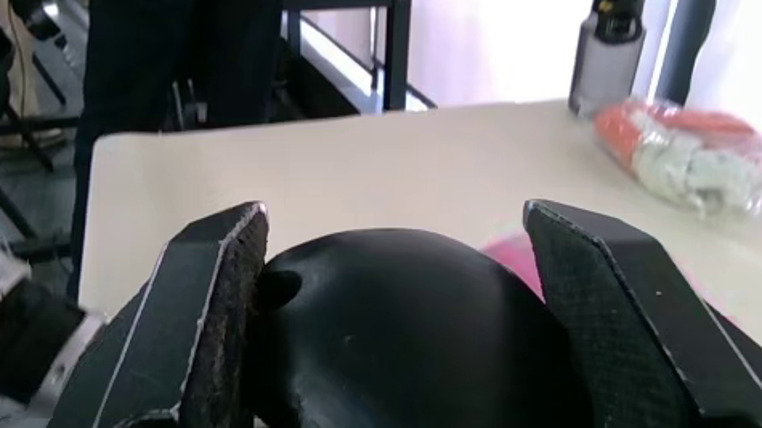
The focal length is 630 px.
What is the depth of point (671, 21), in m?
0.992
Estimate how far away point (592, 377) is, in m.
0.074
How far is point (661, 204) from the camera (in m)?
0.678
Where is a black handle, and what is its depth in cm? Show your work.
Position in the image: (408, 366)
Edges: (249, 352), (590, 408)
Apparent size = √((590 − 249)² + (408 − 352)²) = 346 px
Physical size ≈ 4.1 cm
Distance from the camera = focal length × physical size / apparent size = 630 × 4.1 / 346 = 7.5 cm
